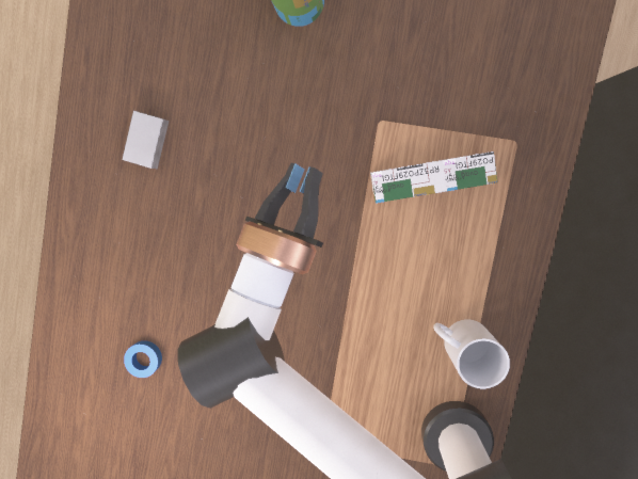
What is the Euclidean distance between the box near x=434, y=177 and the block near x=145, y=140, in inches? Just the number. 17.6
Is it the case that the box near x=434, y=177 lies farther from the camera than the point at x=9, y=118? no
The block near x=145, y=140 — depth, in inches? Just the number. 30.5
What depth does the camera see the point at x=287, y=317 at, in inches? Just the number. 32.2
